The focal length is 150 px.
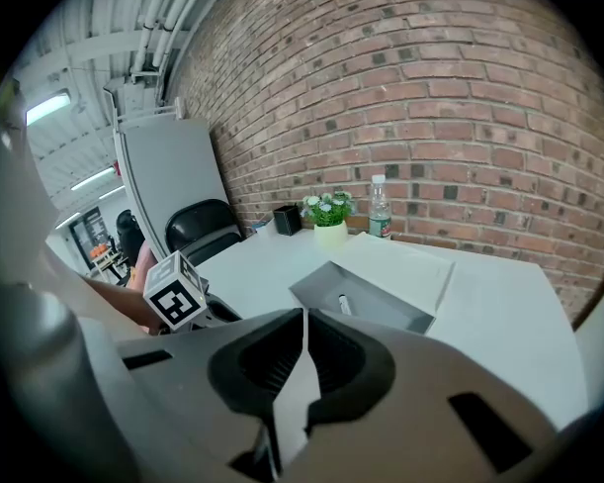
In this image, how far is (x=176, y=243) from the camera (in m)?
0.684

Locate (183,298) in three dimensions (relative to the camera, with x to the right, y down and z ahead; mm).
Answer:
(-155, 75, 161)

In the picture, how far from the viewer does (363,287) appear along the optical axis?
307 millimetres

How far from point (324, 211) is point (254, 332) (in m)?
0.426

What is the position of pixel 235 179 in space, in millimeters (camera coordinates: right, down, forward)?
(-442, -407, 903)

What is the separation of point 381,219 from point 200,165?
3.256ft

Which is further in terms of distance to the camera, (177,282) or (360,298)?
(360,298)

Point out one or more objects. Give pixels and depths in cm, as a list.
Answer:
- black chair [205,230]: 79.0 cm
- box [362,294]: 29.9 cm

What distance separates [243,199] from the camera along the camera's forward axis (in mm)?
954

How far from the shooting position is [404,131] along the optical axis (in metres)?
0.303

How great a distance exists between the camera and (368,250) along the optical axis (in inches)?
12.83

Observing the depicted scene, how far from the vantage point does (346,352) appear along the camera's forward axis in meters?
0.069

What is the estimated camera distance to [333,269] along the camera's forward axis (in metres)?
0.349

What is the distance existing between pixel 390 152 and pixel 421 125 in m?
0.121

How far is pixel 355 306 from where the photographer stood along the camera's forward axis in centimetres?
28.0

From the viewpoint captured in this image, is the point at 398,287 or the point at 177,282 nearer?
the point at 177,282

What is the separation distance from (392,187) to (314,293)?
39.3 cm

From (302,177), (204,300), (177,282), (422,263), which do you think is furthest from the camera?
(302,177)
